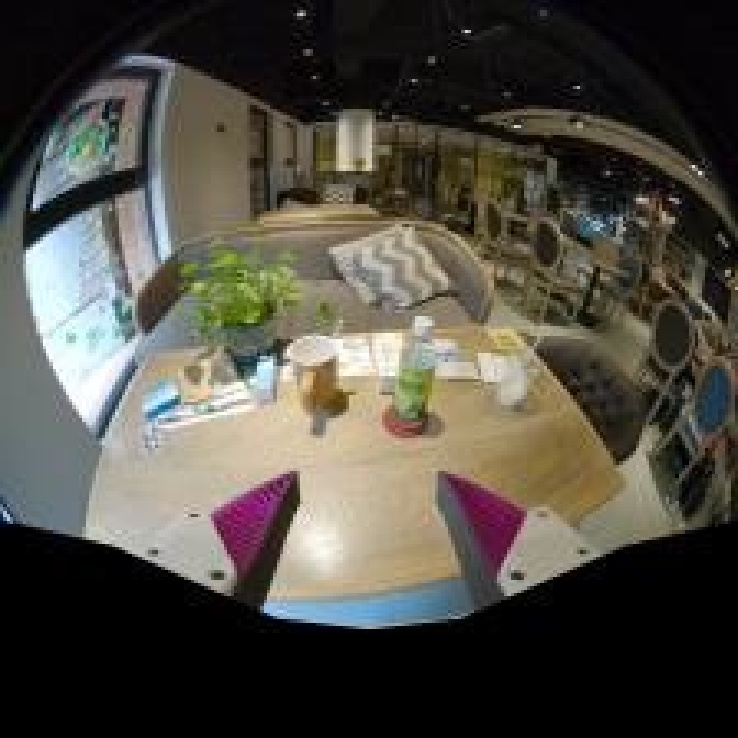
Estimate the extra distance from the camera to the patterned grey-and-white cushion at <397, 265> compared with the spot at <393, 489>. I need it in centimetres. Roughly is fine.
Around 91 cm, I think.
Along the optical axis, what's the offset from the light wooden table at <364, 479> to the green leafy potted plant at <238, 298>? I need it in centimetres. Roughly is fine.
The green leafy potted plant at <238, 298> sits 9 cm further back.
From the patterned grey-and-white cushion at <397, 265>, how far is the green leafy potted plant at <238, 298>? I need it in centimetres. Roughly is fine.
They're about 97 cm apart.
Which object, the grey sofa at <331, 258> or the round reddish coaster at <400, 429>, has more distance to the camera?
The grey sofa is further.
